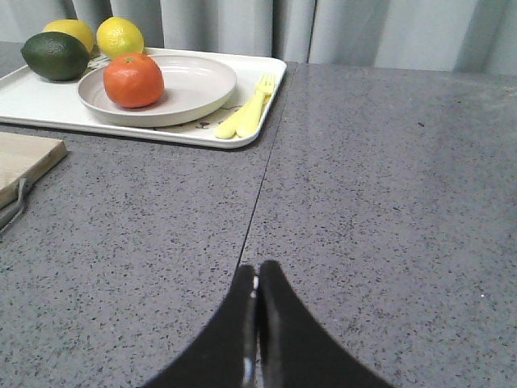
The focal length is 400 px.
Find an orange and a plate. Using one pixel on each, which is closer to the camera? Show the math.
Orange: pixel (133, 79), depth ≈ 46.6 cm
Plate: pixel (198, 85), depth ≈ 57.3 cm
Comparison: 46.6 < 57.3
Closer to the camera: orange
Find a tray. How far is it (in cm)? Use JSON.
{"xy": [40, 100], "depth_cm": 52.8}
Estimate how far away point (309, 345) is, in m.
0.07
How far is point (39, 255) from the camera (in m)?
0.31
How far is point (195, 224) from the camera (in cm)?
33.7
